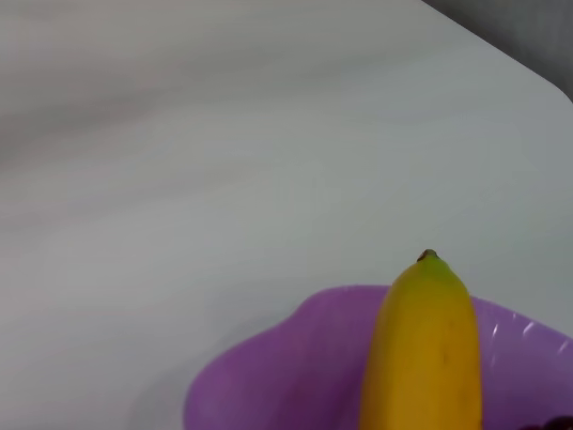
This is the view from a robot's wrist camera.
Q: With the plate at column 273, row 402 as zero, what's the depth of pixel column 84, row 33?
A: Looks like 25.3 cm.
Q: Distance of pixel column 527, row 347 from the lens?
A: Somewhere near 28.6 cm.
Q: Could you work out the distance between pixel column 527, row 347 and the plate at column 273, row 402?
A: roughly 11.6 cm
Q: Depth to pixel column 285, row 257, please.
A: 36.7 cm.
Q: How far away from the viewer does pixel column 15, row 44 sit?
A: Roughly 47.5 cm from the viewpoint.
